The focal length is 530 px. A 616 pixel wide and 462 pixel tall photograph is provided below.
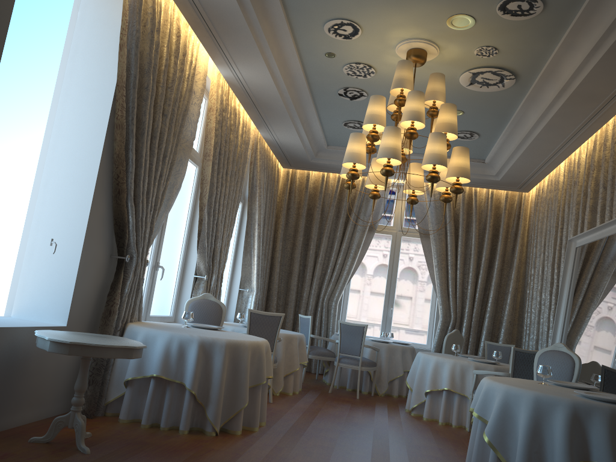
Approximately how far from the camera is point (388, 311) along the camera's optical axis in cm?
1090

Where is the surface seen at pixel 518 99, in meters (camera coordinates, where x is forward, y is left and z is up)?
(7.07, -2.79, 1.74)

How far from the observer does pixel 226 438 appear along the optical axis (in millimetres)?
4627

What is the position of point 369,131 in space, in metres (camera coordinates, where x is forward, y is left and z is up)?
(5.93, -0.68, 1.11)

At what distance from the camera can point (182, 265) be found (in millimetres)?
7430

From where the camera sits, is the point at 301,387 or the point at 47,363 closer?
the point at 47,363

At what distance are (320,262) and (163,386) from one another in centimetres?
622

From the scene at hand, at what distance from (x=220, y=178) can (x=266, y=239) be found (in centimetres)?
295

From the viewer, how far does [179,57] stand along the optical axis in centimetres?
598

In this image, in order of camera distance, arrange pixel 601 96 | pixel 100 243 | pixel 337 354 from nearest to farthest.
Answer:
pixel 100 243 < pixel 601 96 < pixel 337 354

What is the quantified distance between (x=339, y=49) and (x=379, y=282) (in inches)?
465

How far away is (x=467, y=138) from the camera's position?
28.6ft

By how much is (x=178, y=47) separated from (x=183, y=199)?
8.11 feet

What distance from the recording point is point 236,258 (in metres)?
9.90

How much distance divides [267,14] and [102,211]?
2.72 m

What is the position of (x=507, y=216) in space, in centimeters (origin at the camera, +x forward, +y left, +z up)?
(1047, -391, 29)

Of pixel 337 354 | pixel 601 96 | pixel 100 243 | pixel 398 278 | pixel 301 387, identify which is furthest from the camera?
pixel 398 278

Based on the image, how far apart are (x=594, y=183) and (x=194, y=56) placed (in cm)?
553

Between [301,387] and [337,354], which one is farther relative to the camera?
[337,354]

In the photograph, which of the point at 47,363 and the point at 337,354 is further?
the point at 337,354

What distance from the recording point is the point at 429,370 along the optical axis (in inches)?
281

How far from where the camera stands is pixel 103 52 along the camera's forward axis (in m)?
4.99

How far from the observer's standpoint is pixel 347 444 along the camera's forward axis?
5.03 m
